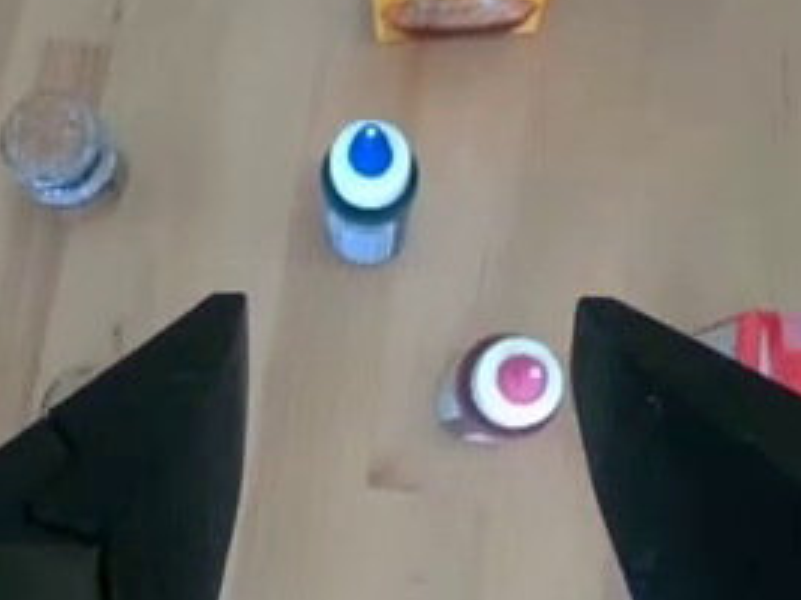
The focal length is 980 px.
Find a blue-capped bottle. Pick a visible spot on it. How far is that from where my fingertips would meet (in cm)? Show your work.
Where the fingertips would meet: pixel (422, 339), depth: about 10.9 cm
Blue-capped bottle: pixel (370, 187), depth: about 32.3 cm
Ahead = object depth - fingertip depth = 32.3 - 10.9 = 21.4 cm
Right of the fingertips: about 0.3 cm
Down from the fingertips: about -1.4 cm
Straight-line distance = sqrt(ahead^2 + right^2 + down^2) = sqrt(21.4^2 + 0.3^2 + (-1.4)^2) = 21.4 cm
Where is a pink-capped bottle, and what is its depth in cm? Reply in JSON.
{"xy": [508, 385], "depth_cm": 30.0}
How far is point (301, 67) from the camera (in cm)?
43.9
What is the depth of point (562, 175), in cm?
42.1
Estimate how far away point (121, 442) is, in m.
0.07
